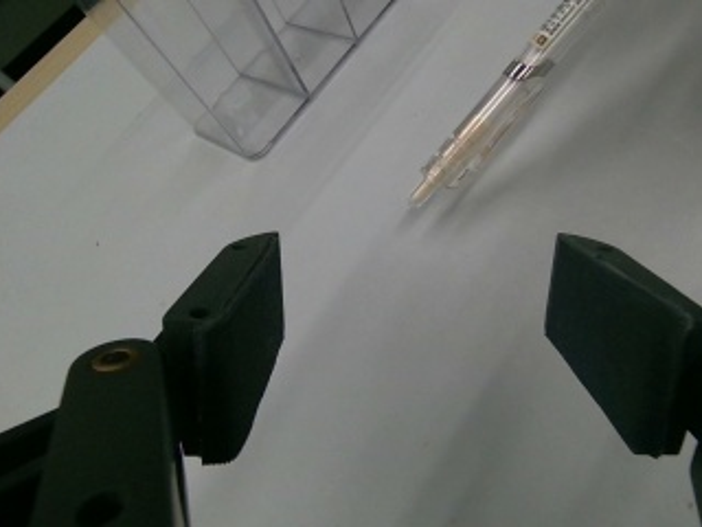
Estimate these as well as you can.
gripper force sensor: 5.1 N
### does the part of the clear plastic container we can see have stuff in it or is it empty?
the part in view looks empty.

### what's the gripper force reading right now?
5.1 N

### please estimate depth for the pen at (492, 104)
roughly 16.2 cm

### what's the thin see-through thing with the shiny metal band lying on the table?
it's a clear pen.

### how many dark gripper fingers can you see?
two

